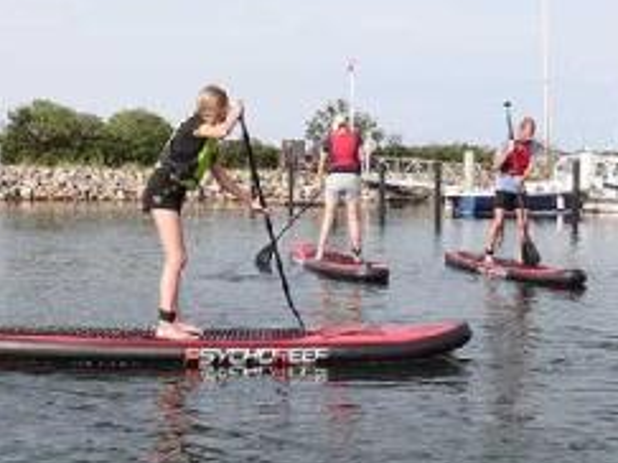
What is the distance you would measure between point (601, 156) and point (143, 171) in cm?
2445

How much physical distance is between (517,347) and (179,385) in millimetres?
4451

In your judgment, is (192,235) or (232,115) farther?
(192,235)

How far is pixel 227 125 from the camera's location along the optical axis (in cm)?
1222

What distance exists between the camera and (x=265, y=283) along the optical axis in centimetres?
2131

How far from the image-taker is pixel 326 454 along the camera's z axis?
9.15 m

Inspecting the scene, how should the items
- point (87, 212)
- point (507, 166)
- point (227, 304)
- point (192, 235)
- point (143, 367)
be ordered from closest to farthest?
point (143, 367) → point (227, 304) → point (507, 166) → point (192, 235) → point (87, 212)

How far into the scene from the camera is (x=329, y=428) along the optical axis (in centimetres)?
998

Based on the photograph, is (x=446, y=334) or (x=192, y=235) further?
(x=192, y=235)

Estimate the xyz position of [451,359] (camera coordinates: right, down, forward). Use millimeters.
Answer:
(1510, 1361, 13194)

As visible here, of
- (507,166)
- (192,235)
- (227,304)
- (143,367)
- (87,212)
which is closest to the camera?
(143,367)

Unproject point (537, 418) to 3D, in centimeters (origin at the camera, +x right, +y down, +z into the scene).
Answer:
(193, 158, 1045)

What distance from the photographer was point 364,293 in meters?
20.2

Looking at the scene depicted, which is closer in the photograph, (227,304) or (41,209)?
(227,304)

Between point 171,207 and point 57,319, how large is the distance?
14.4 feet

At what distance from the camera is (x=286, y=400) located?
11.1 metres

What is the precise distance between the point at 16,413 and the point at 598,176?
178 ft

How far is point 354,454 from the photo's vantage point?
9151 millimetres

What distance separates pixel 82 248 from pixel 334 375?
18052 mm

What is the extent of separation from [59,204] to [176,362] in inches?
1727

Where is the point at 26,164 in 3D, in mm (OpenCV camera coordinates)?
(-14909, -3588, 67593)

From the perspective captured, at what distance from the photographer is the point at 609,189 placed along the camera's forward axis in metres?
58.1

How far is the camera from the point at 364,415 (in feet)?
34.4
